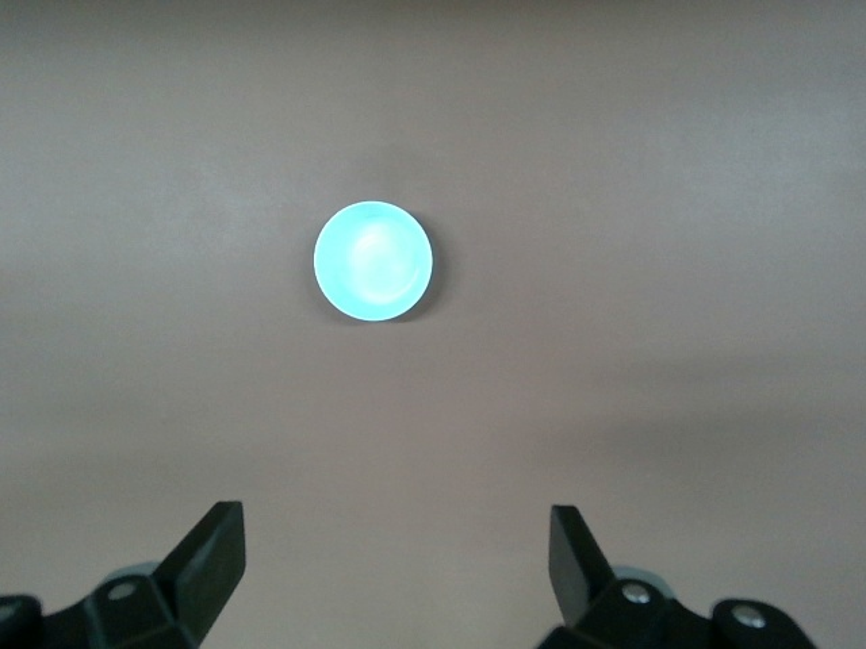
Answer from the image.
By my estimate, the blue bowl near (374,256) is 0.565 m from the camera.
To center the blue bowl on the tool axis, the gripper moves 0.052 m left and 0.088 m up.
